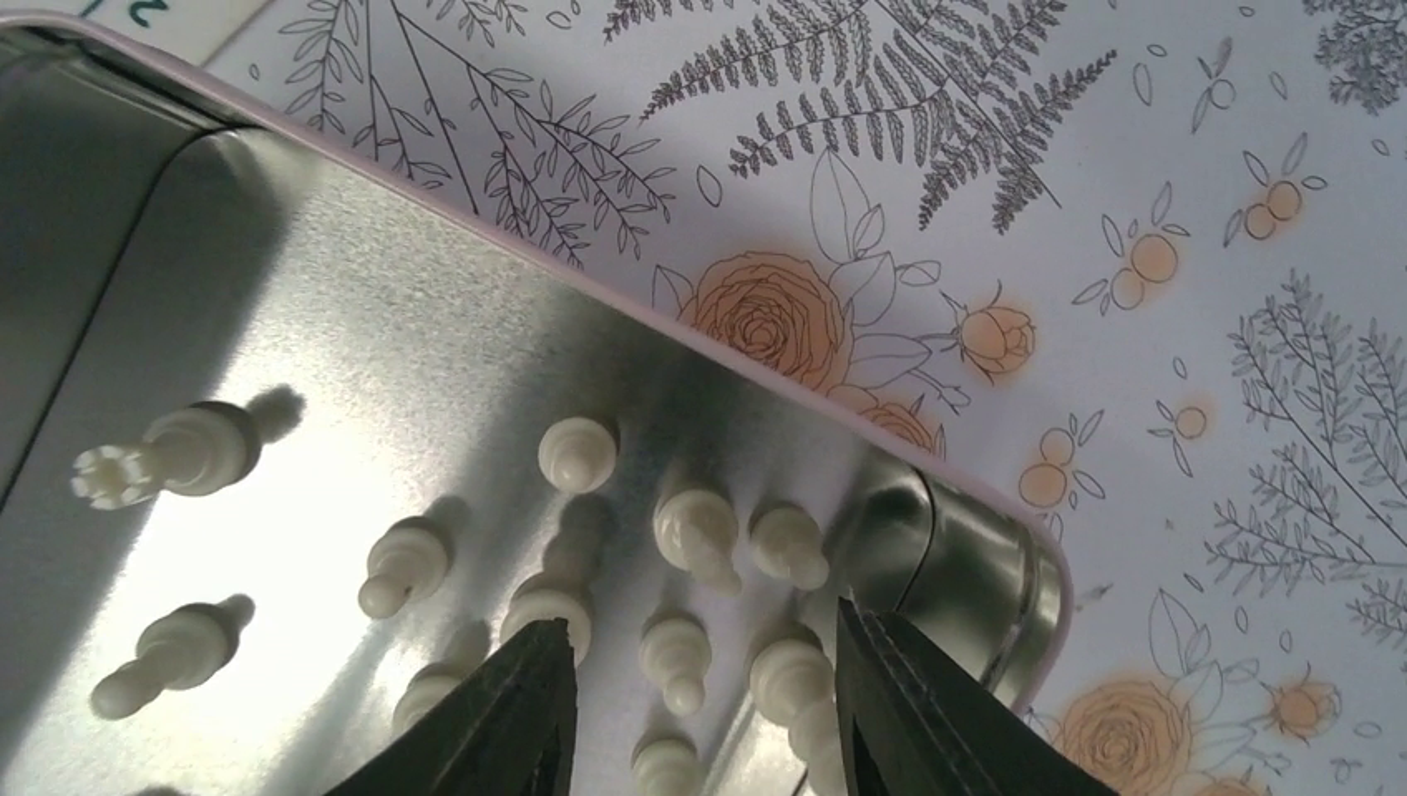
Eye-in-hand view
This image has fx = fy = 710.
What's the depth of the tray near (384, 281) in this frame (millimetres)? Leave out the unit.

146

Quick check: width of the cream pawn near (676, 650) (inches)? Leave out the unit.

0.6

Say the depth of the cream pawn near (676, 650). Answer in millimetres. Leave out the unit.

154

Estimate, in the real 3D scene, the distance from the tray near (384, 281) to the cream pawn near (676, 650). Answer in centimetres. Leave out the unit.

9.9

